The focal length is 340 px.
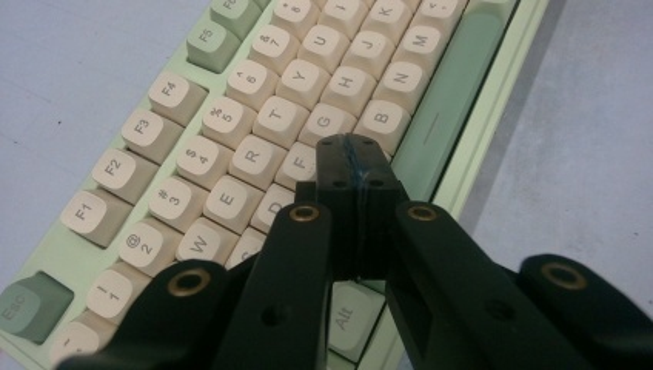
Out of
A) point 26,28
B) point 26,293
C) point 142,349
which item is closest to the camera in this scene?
point 142,349

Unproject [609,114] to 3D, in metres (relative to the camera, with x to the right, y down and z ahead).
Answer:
(0.118, -0.030, 0.139)

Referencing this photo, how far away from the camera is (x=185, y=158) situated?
126 millimetres

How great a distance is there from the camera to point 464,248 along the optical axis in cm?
6.7

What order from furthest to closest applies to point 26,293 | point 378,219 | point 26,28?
point 26,28, point 26,293, point 378,219

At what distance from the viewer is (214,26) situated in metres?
0.14

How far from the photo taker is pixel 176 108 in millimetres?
134

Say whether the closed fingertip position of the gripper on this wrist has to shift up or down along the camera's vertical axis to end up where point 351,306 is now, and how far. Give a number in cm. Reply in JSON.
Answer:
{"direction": "down", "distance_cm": 4.3}

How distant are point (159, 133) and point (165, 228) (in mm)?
38

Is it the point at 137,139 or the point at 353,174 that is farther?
the point at 137,139

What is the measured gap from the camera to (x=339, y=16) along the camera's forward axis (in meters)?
0.14

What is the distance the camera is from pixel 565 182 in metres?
0.13

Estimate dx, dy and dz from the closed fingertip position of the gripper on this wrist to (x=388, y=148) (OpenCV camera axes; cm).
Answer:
(1.8, -0.9, 1.5)

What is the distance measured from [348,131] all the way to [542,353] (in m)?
0.10

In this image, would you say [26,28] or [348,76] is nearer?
[348,76]

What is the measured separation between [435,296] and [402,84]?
3.53 inches

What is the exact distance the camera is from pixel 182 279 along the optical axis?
6.3cm

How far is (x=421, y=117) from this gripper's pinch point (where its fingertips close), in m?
0.04

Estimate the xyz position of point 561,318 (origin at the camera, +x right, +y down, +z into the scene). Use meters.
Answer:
(0.038, 0.022, 0.054)

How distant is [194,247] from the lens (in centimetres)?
11.8

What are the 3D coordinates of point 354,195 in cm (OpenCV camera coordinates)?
(0.7, 0.2, 8.5)

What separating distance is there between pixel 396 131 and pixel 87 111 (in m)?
0.18

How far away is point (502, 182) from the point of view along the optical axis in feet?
0.45

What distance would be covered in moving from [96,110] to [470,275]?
21.5 centimetres

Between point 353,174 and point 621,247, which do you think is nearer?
point 353,174

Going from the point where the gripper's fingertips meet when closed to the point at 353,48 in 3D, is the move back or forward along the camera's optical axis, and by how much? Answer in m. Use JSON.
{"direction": "forward", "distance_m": 0.028}

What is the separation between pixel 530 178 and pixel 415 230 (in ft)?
0.30
